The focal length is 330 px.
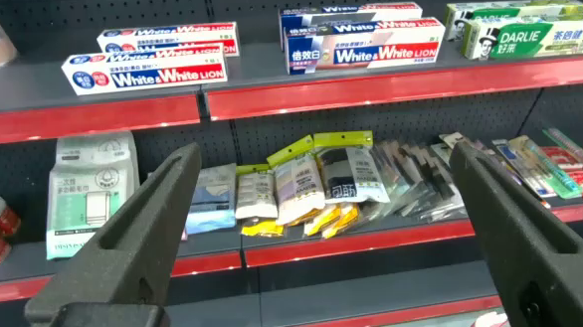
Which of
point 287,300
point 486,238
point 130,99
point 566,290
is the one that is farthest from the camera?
point 287,300

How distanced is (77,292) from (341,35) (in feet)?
1.50

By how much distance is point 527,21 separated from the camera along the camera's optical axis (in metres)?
0.48

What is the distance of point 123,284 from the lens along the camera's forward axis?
7.1 centimetres

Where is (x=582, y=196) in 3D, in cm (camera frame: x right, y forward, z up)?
(72.9, 80.5, -8.2)

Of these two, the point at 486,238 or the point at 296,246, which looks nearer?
the point at 486,238

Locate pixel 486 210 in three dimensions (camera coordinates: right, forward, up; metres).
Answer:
(0.060, 0.099, -0.014)

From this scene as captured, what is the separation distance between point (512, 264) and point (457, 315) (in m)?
1.23

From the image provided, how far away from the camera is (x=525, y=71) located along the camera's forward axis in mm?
501

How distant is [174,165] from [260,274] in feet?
3.33

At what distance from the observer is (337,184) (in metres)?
0.76

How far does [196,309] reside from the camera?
3.492 feet

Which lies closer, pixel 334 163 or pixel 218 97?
pixel 218 97

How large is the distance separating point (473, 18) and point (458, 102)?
15.04 inches

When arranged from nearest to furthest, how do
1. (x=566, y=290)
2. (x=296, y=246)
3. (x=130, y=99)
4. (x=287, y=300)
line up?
1. (x=566, y=290)
2. (x=130, y=99)
3. (x=296, y=246)
4. (x=287, y=300)

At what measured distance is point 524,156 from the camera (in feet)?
3.00

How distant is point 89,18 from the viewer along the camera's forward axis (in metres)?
0.66

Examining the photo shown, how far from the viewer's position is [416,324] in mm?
1085

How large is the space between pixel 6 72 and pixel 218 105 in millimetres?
378

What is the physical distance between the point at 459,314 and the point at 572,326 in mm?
1243

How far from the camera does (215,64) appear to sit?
0.47 meters

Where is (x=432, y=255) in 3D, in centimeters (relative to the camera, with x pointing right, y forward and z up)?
(47.5, 109.6, -31.3)
